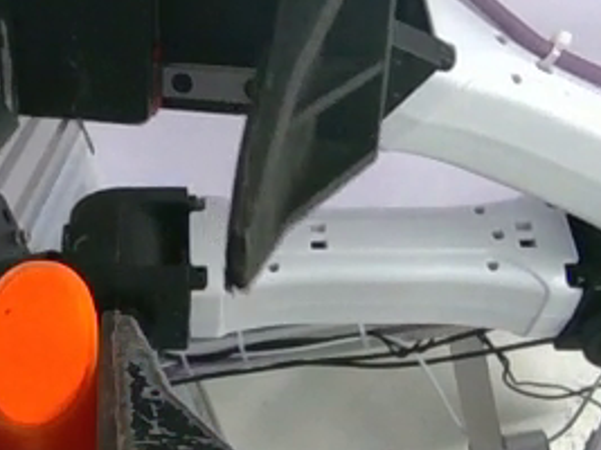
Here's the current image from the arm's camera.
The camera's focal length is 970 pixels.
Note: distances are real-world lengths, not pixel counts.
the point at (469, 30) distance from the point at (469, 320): 18.1 cm
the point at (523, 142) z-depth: 42.3 cm
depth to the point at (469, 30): 40.0 cm
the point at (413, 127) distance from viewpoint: 39.8 cm
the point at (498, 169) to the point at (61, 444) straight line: 34.5 cm
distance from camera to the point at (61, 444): 11.1 cm
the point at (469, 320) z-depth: 52.9 cm
